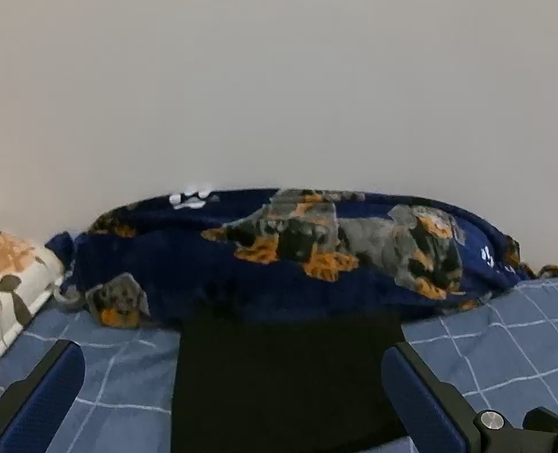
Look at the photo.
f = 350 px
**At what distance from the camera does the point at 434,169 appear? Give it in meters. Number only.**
0.635

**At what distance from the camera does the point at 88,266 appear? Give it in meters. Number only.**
0.543

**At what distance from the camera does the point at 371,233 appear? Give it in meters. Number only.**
0.535

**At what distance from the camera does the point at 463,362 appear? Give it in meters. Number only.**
0.424

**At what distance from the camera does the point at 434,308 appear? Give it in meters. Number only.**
0.522

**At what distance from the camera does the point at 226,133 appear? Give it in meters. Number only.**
0.591

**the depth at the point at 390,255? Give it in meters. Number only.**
0.503

